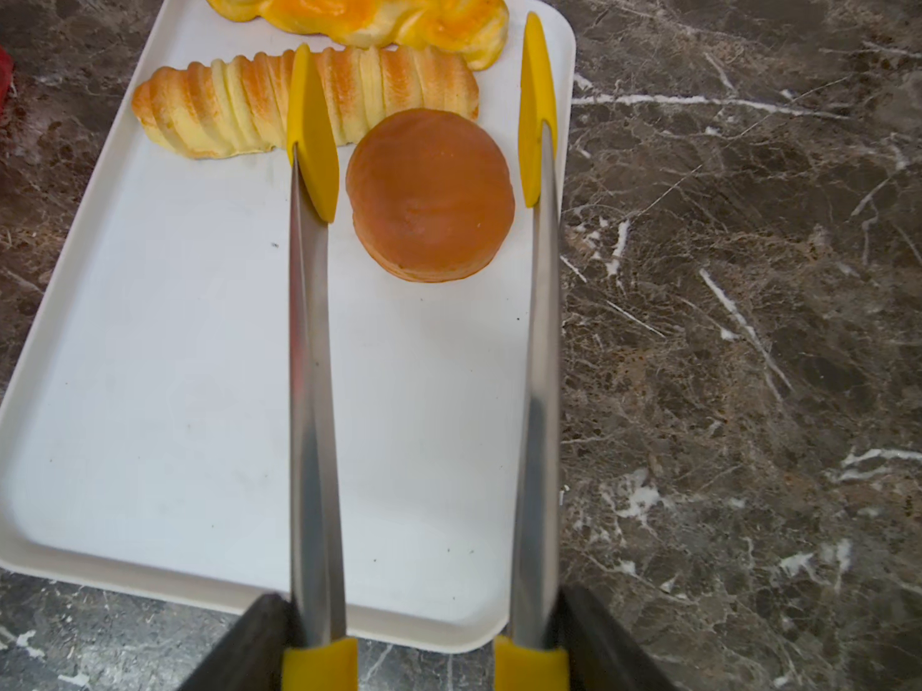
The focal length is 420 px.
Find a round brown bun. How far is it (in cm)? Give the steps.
Location: (427, 175)
Edges: (413, 109), (448, 280)
Size in pixels = √((448 − 413)² + (280 − 109)²) = 175 px
Physical size ≈ 9.2 cm
Depth = focal length × physical size ÷ size in pixels = 420 × 9.2 ÷ 175 = 22.1 cm
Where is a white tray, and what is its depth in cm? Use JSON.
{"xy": [131, 481], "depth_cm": 21.5}
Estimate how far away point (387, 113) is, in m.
0.25
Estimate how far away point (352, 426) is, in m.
0.23
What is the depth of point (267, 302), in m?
0.24
